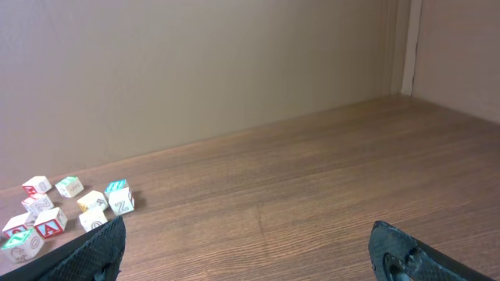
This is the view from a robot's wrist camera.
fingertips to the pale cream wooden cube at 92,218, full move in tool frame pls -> Left 9.3 in, down 7.7 in and forward 8.7 in.
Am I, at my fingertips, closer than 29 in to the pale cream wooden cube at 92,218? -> Yes.
